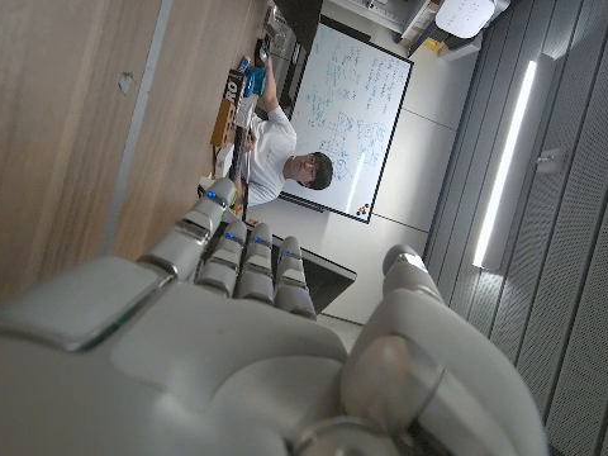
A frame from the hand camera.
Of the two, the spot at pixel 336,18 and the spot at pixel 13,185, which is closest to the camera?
spot at pixel 13,185
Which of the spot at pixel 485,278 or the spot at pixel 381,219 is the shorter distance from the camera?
spot at pixel 485,278
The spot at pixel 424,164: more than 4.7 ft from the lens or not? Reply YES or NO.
YES
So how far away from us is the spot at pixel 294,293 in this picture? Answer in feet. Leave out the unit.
0.4
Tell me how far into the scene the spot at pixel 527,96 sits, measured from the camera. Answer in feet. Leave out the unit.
5.4
